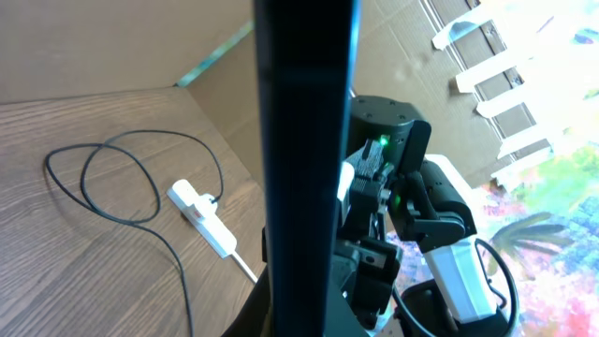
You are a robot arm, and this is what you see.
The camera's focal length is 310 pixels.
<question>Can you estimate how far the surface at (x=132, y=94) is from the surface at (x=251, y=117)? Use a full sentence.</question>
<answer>Between the surface at (x=251, y=117) and the surface at (x=132, y=94), the distance is 36.4 cm.</answer>
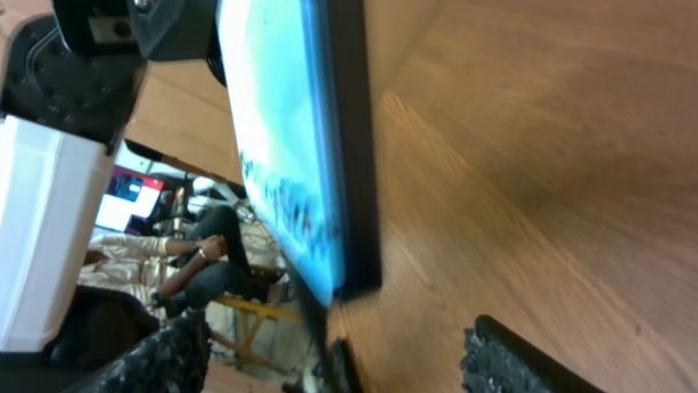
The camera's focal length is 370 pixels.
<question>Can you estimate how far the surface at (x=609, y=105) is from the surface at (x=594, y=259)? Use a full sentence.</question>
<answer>Between the surface at (x=594, y=259) and the surface at (x=609, y=105), the distance is 17.9 cm.</answer>
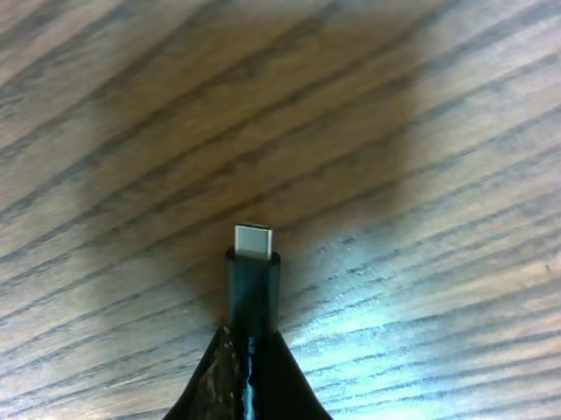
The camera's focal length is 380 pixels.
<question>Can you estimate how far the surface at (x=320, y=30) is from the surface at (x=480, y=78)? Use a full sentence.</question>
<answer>Between the surface at (x=480, y=78) and the surface at (x=320, y=30), the distance is 3.1 cm.</answer>
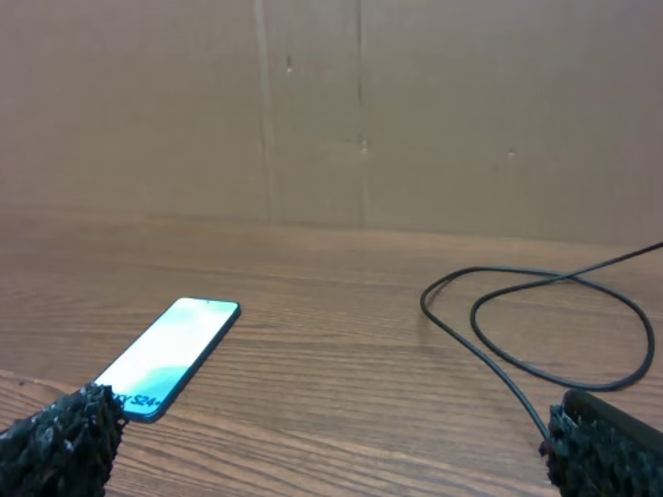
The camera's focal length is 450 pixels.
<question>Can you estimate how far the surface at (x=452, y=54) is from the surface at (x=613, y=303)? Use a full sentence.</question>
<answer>Between the surface at (x=613, y=303) and the surface at (x=452, y=54), the distance is 33.2 cm.</answer>
